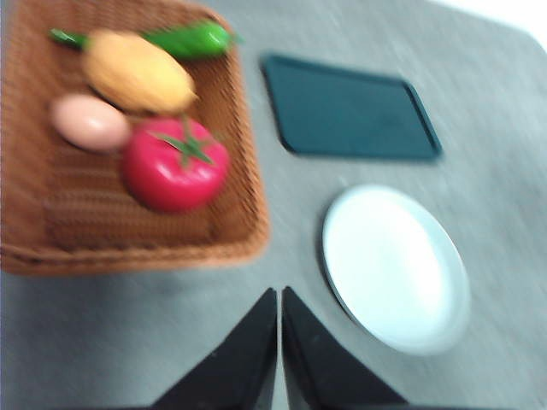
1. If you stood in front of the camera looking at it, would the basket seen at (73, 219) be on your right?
yes
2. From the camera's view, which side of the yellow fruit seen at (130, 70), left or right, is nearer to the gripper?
right
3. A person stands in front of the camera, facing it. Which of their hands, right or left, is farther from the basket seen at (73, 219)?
left
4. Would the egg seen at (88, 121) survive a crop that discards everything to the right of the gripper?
yes
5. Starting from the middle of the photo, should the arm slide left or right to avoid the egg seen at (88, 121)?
right
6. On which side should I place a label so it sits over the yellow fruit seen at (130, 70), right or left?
left
